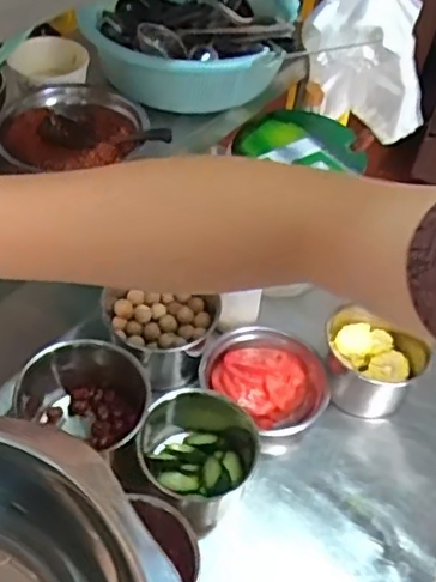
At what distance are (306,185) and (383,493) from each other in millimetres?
565

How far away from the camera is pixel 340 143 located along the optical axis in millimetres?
966

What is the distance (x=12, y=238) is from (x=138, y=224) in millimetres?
78

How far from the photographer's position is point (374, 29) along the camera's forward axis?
888mm

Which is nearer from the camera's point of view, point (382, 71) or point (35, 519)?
point (35, 519)

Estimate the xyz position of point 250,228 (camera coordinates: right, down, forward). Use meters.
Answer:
(0.019, -0.038, 0.422)

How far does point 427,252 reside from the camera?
1.114 ft

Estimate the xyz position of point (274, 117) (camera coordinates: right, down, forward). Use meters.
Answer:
(0.078, -0.242, 0.975)

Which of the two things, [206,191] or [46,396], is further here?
[46,396]

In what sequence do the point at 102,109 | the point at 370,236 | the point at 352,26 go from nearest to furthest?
the point at 370,236 → the point at 102,109 → the point at 352,26

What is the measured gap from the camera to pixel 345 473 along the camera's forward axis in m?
0.880

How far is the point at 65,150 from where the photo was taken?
722mm

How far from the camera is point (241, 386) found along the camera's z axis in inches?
35.33

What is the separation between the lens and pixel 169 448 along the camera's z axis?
2.773 ft

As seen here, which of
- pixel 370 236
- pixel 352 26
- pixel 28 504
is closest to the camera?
pixel 370 236

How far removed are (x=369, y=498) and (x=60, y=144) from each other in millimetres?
555

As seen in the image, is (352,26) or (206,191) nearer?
(206,191)

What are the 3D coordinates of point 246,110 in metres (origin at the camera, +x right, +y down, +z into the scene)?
(0.036, -0.240, 0.925)

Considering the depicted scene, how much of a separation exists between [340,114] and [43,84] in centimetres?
51.5

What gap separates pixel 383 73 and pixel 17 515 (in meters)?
0.732

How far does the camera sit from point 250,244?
0.428 metres

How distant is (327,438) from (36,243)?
1.919 ft

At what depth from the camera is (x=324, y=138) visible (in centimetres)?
97.1
